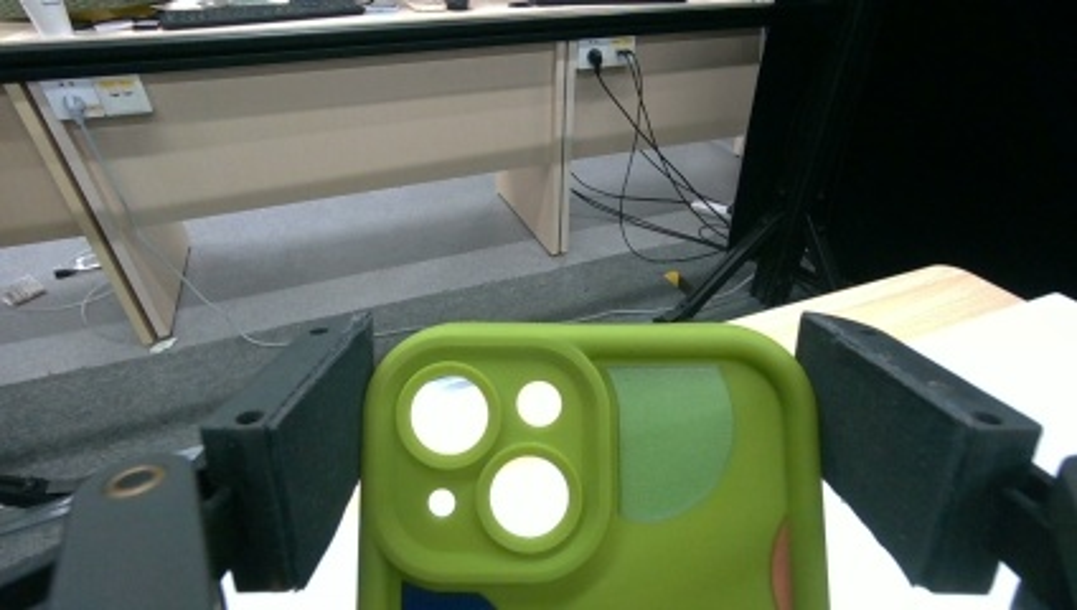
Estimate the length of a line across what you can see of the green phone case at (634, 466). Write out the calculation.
True span ≈ 7.1 cm
Edges: (361, 466), (816, 466)
Apparent span = 816 - 361 = 455 px
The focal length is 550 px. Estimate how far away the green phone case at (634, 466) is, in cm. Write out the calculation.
Distance from the camera = focal length * true span / apparent span = 550 * 7.1 / 455 = 8.6 cm
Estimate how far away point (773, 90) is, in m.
1.237
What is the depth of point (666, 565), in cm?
8.6
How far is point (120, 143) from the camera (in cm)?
119.5
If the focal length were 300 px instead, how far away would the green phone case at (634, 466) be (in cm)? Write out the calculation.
Distance from the camera = focal length * true span / apparent span = 300 * 7.1 / 455 = 4.7 cm
